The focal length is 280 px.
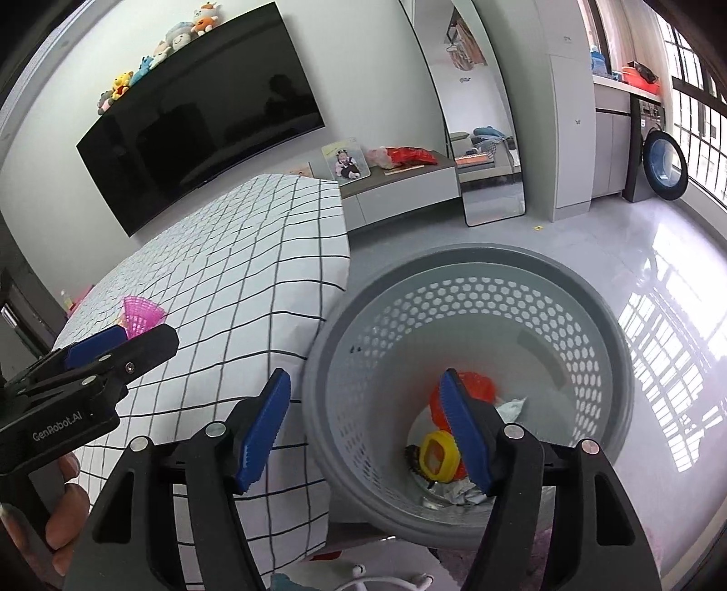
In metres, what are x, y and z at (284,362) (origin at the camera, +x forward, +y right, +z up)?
(0.213, -0.065, -0.042)

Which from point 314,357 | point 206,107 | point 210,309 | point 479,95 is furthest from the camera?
point 479,95

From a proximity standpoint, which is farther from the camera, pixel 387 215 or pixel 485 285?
pixel 387 215

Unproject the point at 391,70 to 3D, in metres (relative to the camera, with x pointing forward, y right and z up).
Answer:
(1.030, 0.134, 1.222)

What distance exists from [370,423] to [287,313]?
0.515 feet

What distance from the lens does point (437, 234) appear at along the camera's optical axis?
149.6 centimetres

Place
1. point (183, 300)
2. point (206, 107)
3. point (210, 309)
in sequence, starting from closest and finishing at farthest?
1. point (210, 309)
2. point (183, 300)
3. point (206, 107)

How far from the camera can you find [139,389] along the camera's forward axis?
0.746 feet

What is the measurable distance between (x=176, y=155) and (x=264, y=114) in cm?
54.0

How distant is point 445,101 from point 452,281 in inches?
51.76

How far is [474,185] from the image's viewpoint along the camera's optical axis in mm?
1351

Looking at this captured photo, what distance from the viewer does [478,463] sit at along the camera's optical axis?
68mm

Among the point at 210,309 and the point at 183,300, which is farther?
the point at 183,300

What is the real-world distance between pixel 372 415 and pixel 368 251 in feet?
4.360

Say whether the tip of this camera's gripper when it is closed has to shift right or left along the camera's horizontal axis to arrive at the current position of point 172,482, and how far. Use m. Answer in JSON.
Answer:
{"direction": "left", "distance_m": 0.060}

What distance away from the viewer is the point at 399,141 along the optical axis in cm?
132.9

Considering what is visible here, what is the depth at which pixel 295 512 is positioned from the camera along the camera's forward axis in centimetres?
18.5

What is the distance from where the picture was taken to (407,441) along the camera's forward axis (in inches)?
15.57

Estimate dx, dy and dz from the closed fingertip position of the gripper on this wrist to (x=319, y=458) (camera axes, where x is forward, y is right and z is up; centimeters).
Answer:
(3.9, -3.2, -6.3)

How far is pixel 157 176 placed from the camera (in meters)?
1.117

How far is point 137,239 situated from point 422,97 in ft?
6.460

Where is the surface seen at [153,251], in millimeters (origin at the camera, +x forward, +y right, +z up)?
(590, -578, 160)

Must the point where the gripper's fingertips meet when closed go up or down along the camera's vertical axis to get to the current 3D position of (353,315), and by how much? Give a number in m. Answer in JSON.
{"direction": "up", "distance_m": 0.032}

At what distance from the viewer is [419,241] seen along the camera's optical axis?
4.903ft

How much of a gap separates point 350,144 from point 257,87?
0.593 m

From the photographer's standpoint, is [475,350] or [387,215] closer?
[475,350]

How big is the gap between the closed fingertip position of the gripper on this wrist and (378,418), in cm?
21.2
